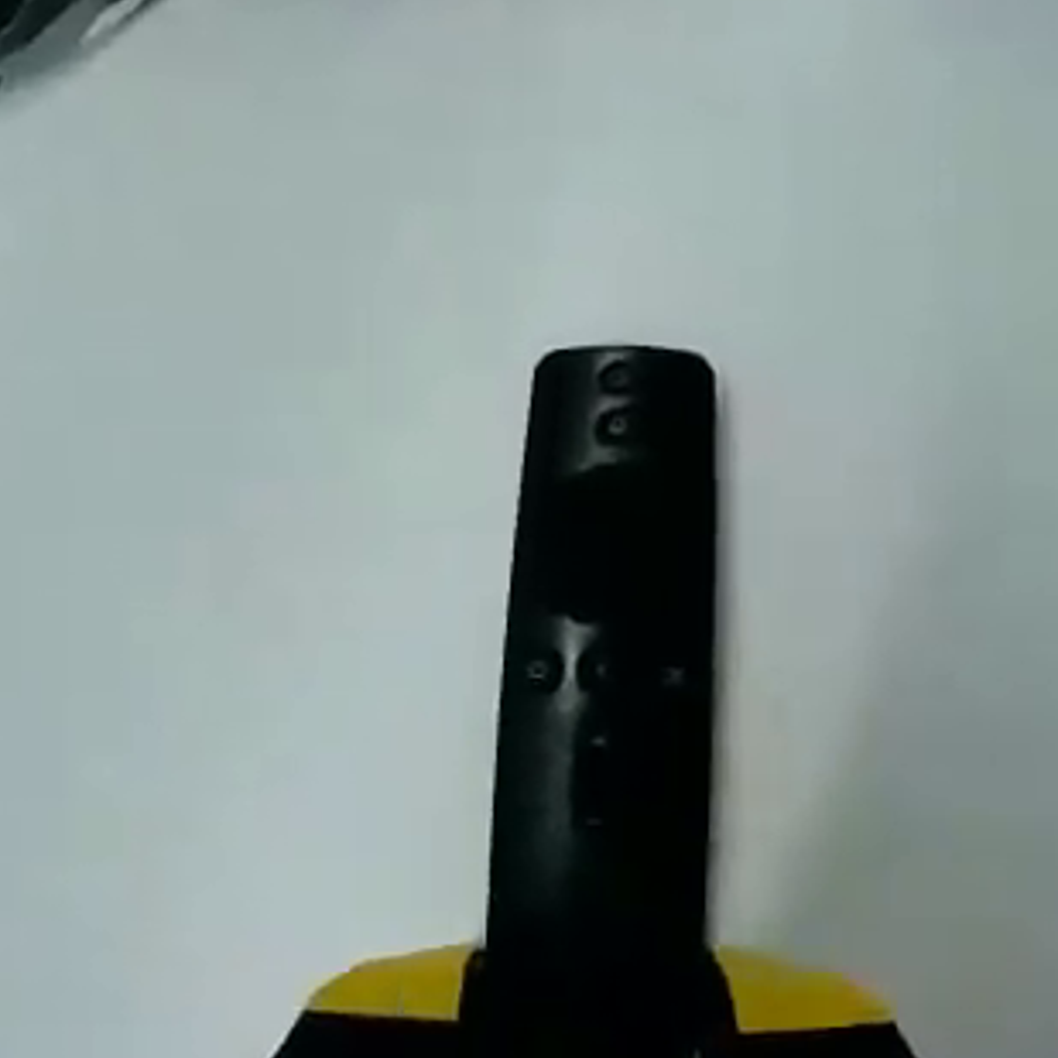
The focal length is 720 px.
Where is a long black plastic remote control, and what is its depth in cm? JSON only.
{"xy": [600, 741], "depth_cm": 11.4}
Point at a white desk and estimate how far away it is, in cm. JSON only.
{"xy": [1011, 398], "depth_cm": 15.5}
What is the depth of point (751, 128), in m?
0.184
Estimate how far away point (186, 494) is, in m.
0.157
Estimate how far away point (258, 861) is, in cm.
13.3
